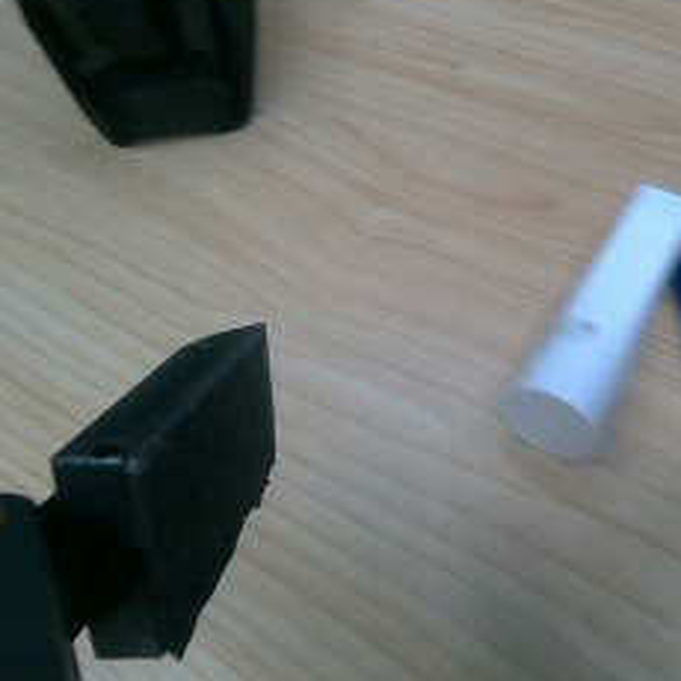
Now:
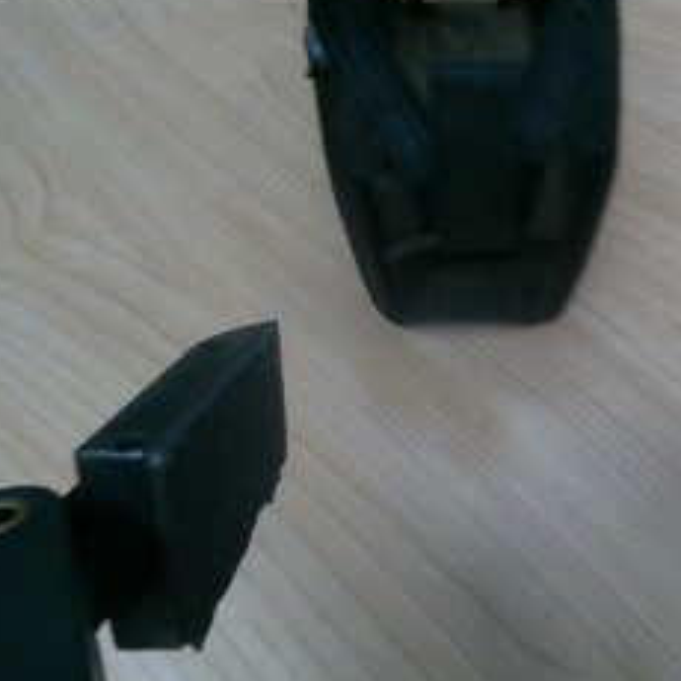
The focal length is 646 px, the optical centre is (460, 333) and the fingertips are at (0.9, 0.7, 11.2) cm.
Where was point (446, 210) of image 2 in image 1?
[111, 23]
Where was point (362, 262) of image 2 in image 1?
[70, 86]
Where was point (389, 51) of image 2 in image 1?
out of view
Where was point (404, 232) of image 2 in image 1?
[86, 46]
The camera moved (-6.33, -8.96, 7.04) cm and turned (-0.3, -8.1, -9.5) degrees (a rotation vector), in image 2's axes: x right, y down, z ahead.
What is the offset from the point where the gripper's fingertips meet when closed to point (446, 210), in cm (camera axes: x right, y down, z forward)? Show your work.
Match in image 1: (111, 23)
Lens distortion: small
Corrected for the turn = (111, 23) rotated by (0.3, 8.1, 9.5) degrees = (272, -7)
Disparity in y = -7 − 210 = -217 px
Pixels from centre = -7 − 333 = -340 px
Depth = (focal length × move down − pixels from centre × move ahead) / disparity = (646 × (-8.96) − (-340) × 7.04) / (-217) = (-5788.16 − (-2393.6)) / (-217) = -3394.56 / (-217) = 15.6 cm
Right of the camera = (x − centre x) × depth / focal length = (446 − 460) × 15.6 / 646 = -0.3 cm
Down from the camera = (y − centre y) × depth / focal length = (210 − 333) × 15.6 / 646 = -3.0 cm
From the fingertips = (right, down, depth) − fingertips = (-0.3, -3.0, 15.6) − (0.9, 0.7, 11.2) = (-1.2, -3.7, 4.4) cm
Would the fingertips close on that exact spot? no
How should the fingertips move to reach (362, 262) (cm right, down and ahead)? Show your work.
Match in image 1: (70, 86)
Lens distortion: small
Corrected for the turn = (70, 86) rotated by (0.3, 8.1, 9.5) degrees = (227, 49)
Disparity in y = 49 − 262 = -213 px
Pixels from centre = 49 − 333 = -284 px
Depth = (focal length × move down − pixels from centre × move ahead) / disparity = (646 × (-8.96) − (-284) × 7.04) / (-213) = (-5788.16 − (-1999.36)) / (-213) = -3788.8 / (-213) = 17.8 cm
Right of the camera = (x − centre x) × depth / focal length = (362 − 460) × 17.8 / 646 = -2.7 cm
Down from the camera = (y − centre y) × depth / focal length = (262 − 333) × 17.8 / 646 = -2.0 cm
From the fingertips = (right, down, depth) − fingertips = (-2.7, -2.0, 17.8) − (0.9, 0.7, 11.2) = (-3.6, -2.7, 6.6) cm
Would the fingertips close on that exact spot? no
